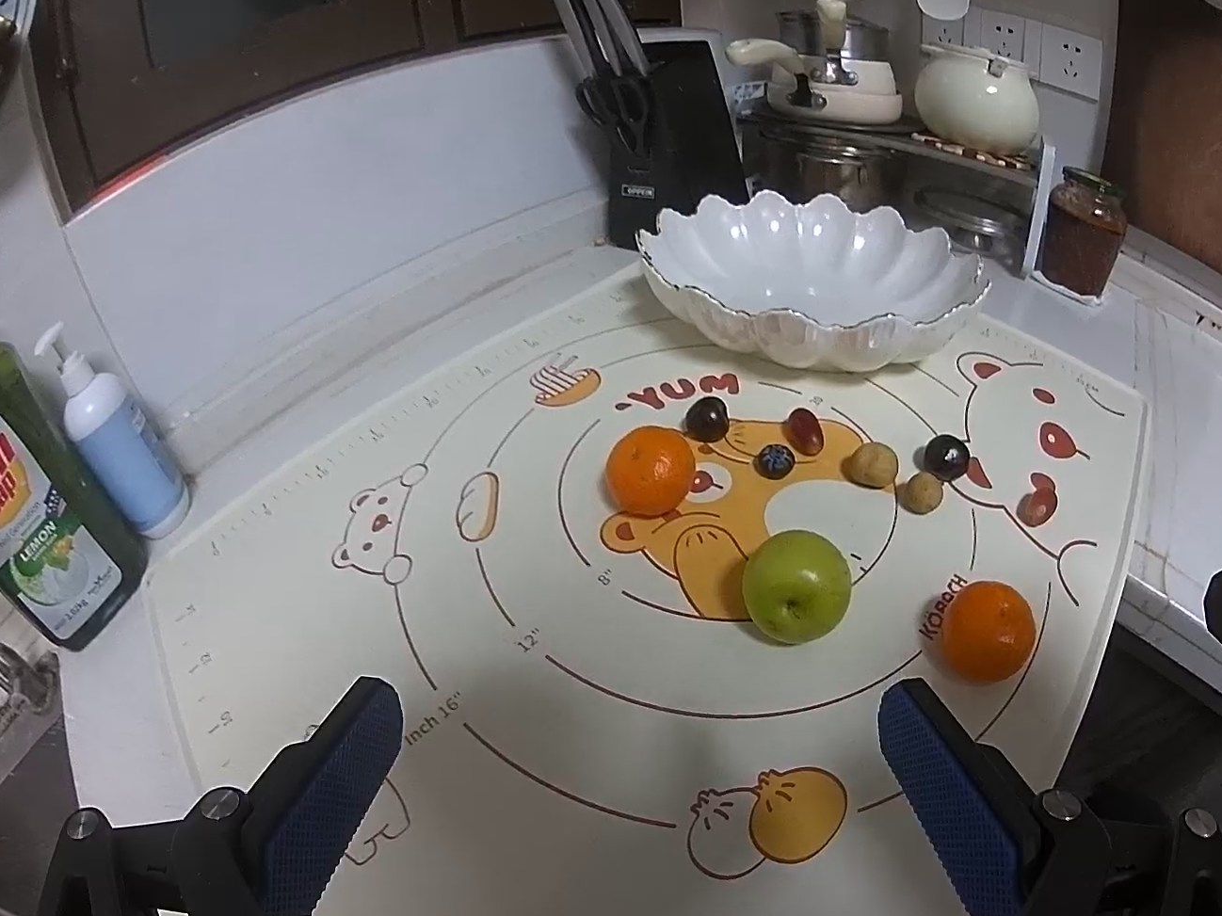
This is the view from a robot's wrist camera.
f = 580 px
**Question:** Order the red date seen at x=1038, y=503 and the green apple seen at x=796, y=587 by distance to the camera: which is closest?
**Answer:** The green apple.

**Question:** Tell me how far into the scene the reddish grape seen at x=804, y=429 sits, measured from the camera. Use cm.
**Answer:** Roughly 33.5 cm.

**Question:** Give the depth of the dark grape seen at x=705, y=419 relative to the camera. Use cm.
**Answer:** Roughly 34.3 cm.

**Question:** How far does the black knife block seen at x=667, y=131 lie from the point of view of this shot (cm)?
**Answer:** Roughly 46.9 cm.

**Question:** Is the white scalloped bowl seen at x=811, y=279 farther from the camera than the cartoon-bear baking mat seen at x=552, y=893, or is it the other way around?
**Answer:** The white scalloped bowl.

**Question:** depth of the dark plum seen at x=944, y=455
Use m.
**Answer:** Roughly 0.306 m.

